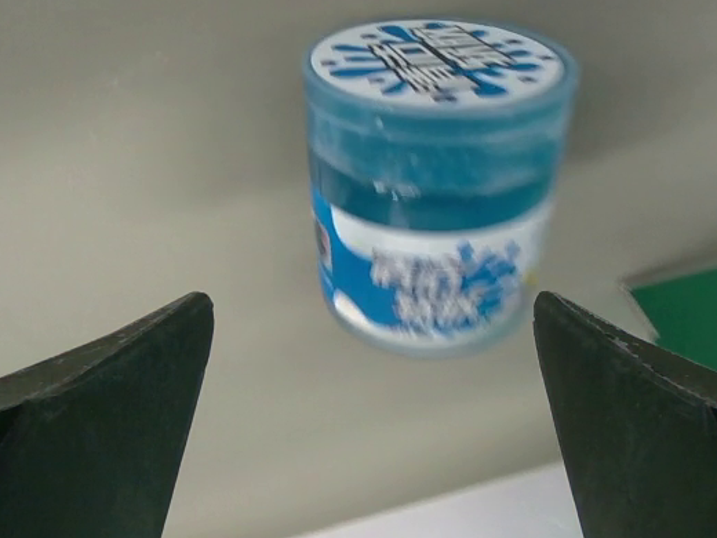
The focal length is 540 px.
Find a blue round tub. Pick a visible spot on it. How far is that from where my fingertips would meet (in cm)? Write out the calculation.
Where the fingertips would meet: at (370, 308), depth: about 14.9 cm
Blue round tub: at (433, 182), depth: about 11.3 cm
Forward = object depth - fingertip depth = 11.3 - 14.9 = -3.6 cm
Right of the fingertips: about 1.4 cm
Down from the fingertips: about -3.1 cm
Distance = sqrt(forward^2 + right^2 + down^2) = sqrt((-3.6)^2 + 1.4^2 + (-3.1)^2) = 5.0 cm
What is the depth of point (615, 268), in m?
0.220
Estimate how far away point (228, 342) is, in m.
0.217
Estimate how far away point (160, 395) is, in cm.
11.6
